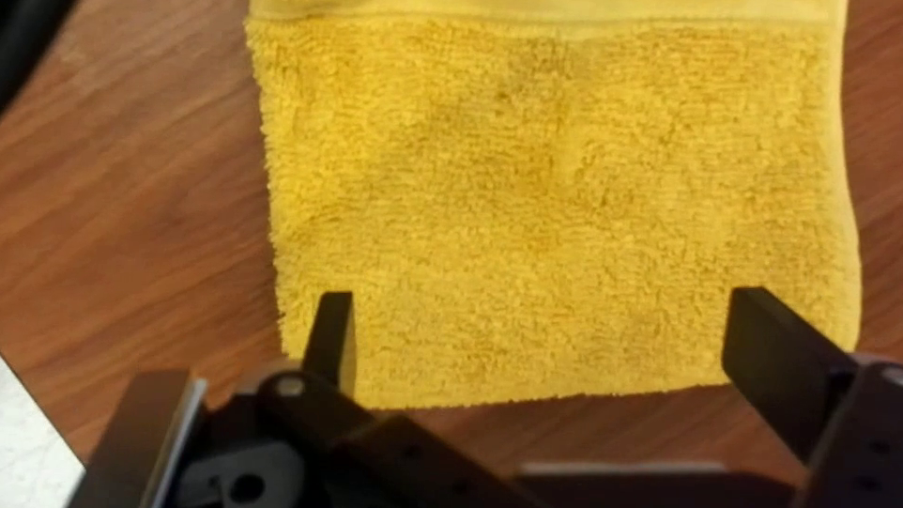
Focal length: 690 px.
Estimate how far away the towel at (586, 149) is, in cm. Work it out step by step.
True size ≈ 19.7 cm
Edge pixels: (266, 152), (842, 148)
Size in the image = √((842 - 266)² + (152 - 148)²) = 576 px
Distance from the camera = focal length × true size / size in the image = 690 × 19.7 / 576 = 23.6 cm
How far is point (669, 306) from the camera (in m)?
0.247
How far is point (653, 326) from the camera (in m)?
0.248
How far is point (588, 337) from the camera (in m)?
0.245
